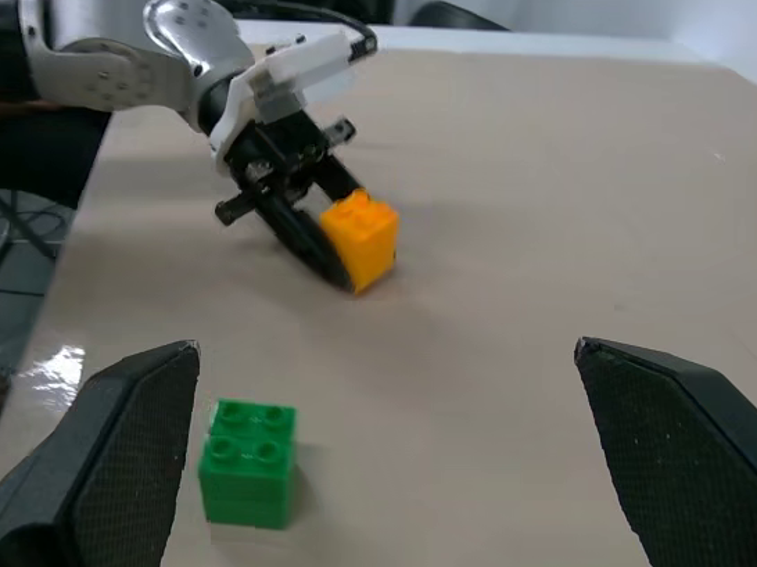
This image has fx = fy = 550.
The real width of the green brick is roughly 3 cm.
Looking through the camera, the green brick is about 18 cm away.
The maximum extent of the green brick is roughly 4 cm.
